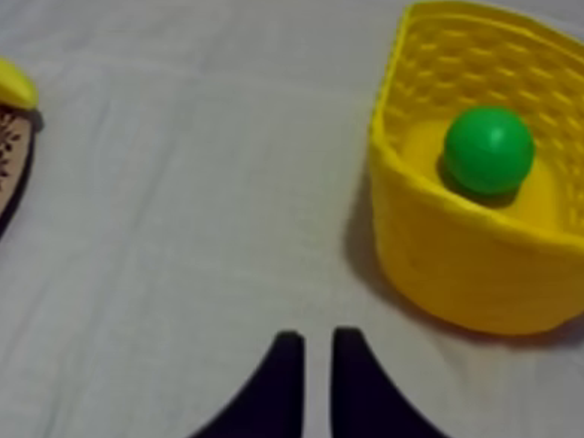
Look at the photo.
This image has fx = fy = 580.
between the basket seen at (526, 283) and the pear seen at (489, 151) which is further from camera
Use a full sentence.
Of the basket seen at (526, 283) and the pear seen at (489, 151), the more distant from the viewpoint is the pear.

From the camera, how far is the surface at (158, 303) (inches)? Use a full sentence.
The surface at (158, 303) sits 12.0 inches from the camera.

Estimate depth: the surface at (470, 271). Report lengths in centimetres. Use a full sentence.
In this image, the depth of the surface at (470, 271) is roughly 27.1 centimetres.

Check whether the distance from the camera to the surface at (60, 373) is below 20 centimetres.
no

